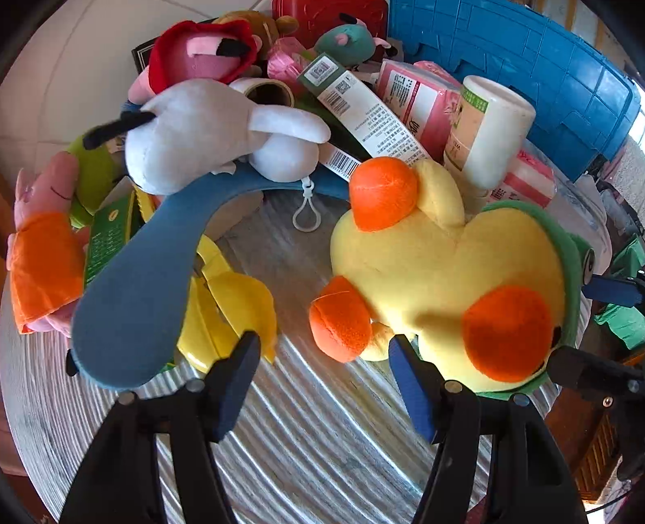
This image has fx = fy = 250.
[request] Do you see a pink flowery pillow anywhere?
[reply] no
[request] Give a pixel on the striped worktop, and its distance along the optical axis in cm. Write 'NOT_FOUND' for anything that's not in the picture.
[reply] <323, 454>, 13 cm
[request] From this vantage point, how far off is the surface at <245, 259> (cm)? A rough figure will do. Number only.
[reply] 20
